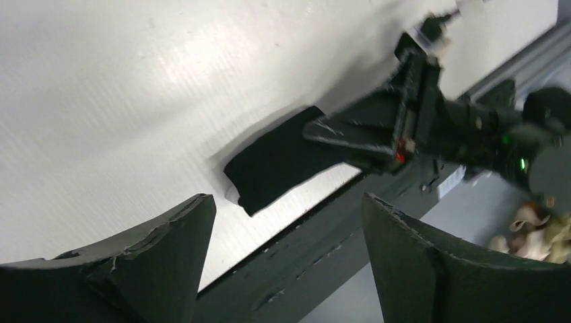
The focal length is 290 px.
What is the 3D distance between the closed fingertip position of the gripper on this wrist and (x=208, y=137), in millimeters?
130

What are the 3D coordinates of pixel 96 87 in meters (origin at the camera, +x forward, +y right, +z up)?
(0.205, -0.137, 0.055)

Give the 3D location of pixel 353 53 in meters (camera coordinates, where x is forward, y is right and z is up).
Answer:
(0.298, 0.066, 0.113)

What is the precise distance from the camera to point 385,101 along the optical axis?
0.256 metres

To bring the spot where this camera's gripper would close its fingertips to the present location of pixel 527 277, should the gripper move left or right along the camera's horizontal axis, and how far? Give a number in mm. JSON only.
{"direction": "right", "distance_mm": 39}

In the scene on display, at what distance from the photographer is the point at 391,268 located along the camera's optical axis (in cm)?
10.6

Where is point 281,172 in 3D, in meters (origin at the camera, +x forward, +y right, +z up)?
(0.258, -0.008, -0.007)

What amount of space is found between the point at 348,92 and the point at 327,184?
10.1 cm

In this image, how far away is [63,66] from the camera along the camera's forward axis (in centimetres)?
19.4

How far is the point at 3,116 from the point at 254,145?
0.173 meters

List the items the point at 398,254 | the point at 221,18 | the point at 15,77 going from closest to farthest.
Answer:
the point at 398,254
the point at 15,77
the point at 221,18

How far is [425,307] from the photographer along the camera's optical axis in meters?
0.080

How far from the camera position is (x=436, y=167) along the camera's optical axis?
41.6 cm

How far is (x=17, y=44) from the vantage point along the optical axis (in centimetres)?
18.1

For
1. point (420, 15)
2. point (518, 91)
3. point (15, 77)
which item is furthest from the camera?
point (518, 91)

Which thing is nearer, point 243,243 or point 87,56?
point 87,56

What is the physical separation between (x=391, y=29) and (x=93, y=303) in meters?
0.343

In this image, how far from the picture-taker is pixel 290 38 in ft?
0.856

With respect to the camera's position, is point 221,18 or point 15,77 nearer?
point 15,77

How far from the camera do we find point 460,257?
71 mm

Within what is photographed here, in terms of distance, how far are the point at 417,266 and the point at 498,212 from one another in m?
0.583

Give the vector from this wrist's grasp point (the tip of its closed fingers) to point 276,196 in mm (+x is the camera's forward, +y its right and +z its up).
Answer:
(113, -10, -11)

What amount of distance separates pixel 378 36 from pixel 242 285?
30.3cm

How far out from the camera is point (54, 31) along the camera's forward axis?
18.7 cm

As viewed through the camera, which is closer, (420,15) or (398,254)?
(398,254)

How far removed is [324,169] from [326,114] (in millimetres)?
65

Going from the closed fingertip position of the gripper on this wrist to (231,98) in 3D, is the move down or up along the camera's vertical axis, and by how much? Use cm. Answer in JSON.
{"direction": "up", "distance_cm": 7.5}
